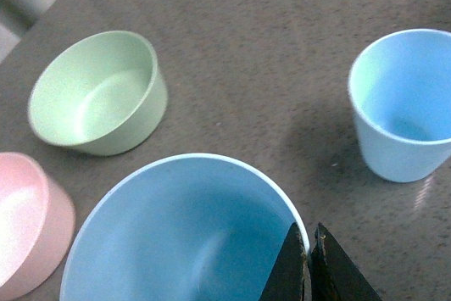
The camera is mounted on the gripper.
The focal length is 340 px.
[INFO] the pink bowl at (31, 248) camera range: 0.23 m
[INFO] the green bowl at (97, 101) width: 0.12 m
